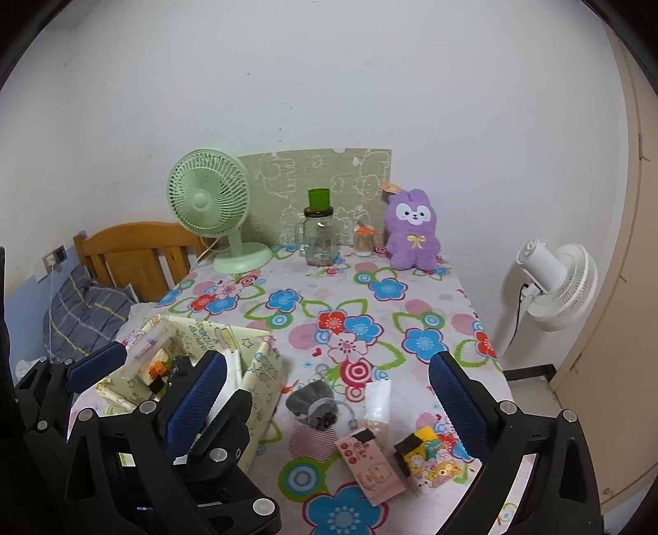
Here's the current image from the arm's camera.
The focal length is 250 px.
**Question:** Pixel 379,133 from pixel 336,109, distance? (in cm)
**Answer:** 13.1 cm.

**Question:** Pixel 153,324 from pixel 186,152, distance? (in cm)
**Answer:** 61.5 cm.

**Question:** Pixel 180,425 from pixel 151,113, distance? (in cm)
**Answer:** 97.3 cm.

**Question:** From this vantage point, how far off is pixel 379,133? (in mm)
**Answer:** 579 mm.

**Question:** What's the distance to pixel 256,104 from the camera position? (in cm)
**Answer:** 56.2 cm.

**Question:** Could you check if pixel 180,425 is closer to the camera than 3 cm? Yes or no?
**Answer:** No.

